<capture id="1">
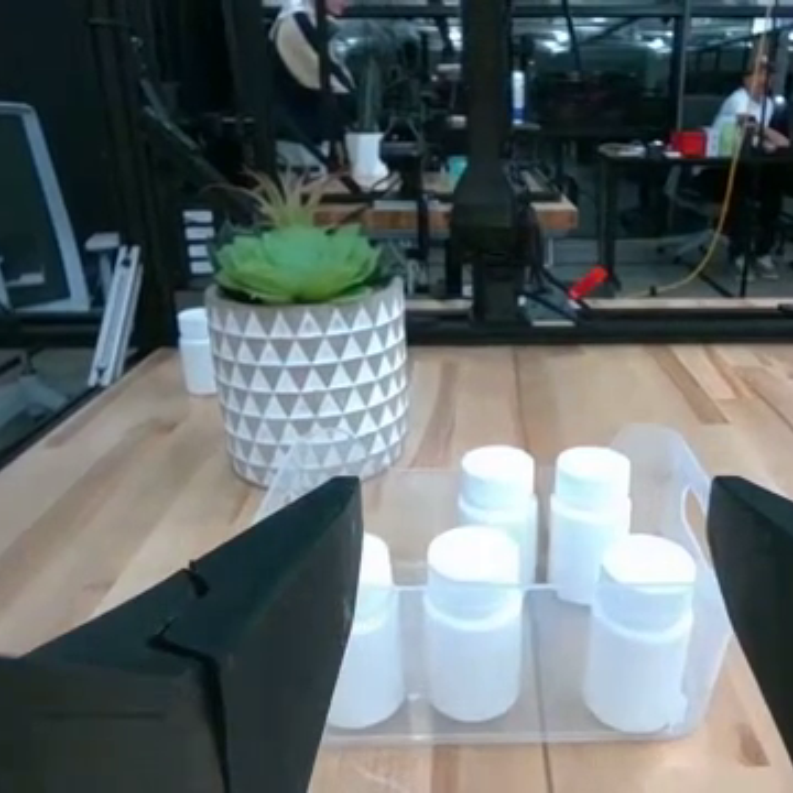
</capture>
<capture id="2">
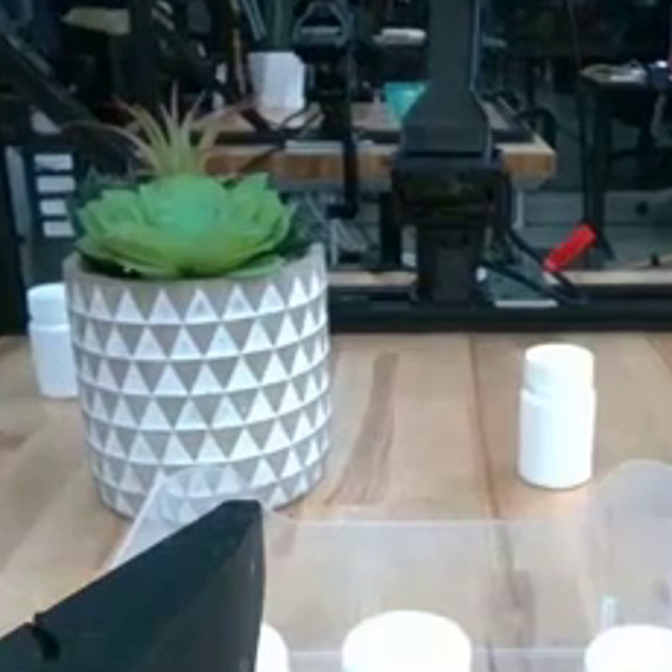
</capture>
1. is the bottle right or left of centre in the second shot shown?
Right
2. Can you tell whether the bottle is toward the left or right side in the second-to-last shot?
Right
